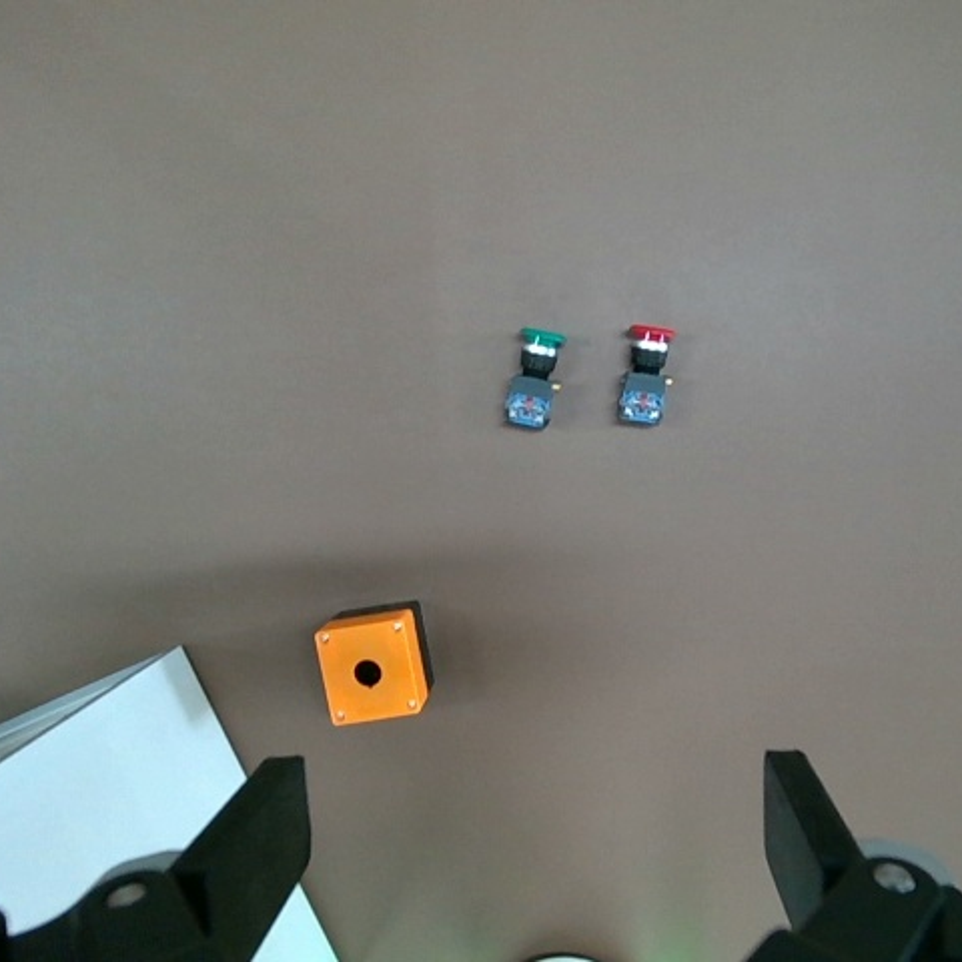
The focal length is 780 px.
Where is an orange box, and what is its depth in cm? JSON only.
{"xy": [371, 650], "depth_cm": 60.8}
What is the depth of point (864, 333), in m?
0.646
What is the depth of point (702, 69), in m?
0.621
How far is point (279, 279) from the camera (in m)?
0.637
